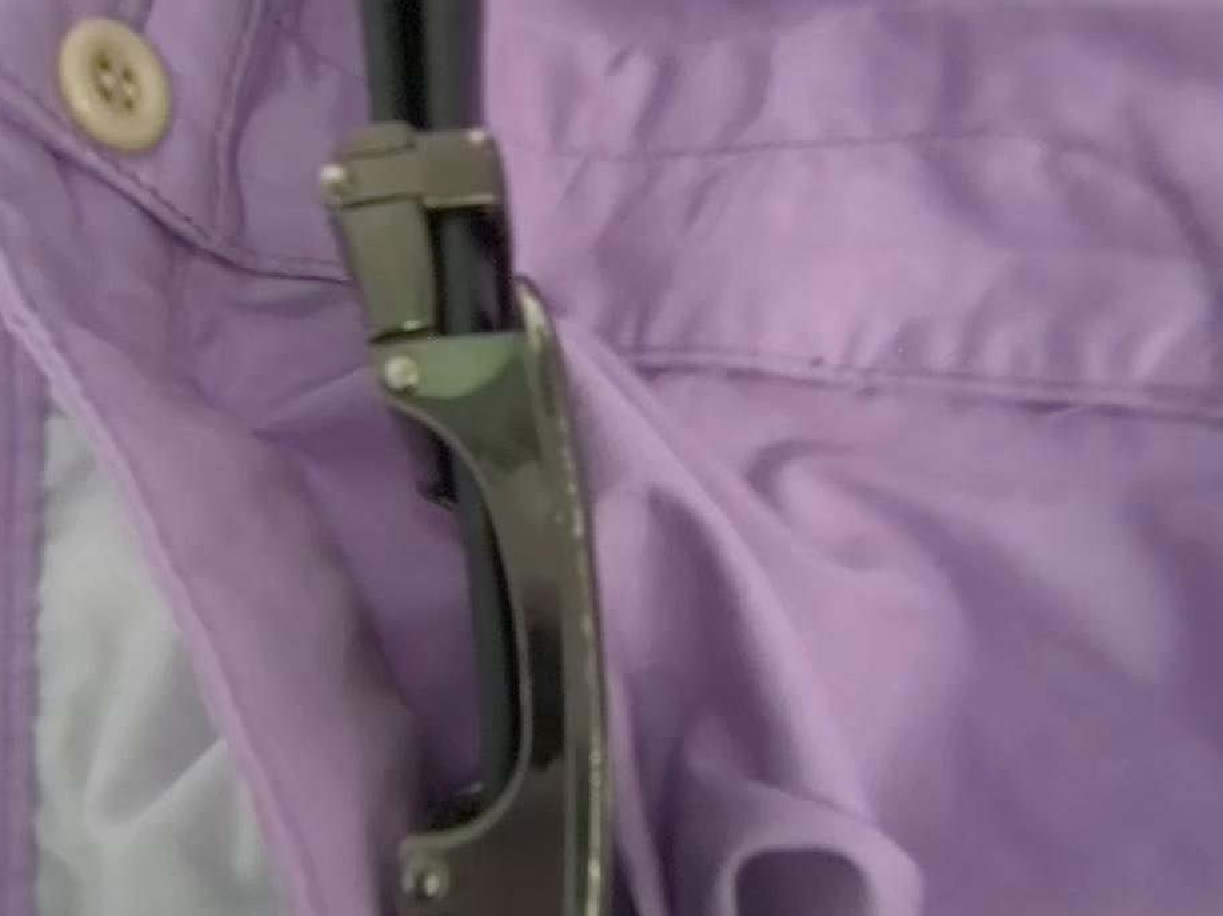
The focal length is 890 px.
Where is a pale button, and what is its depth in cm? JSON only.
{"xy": [115, 95], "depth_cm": 10.3}
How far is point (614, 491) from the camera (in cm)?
9.4
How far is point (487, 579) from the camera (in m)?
0.080
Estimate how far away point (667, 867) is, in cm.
9.1
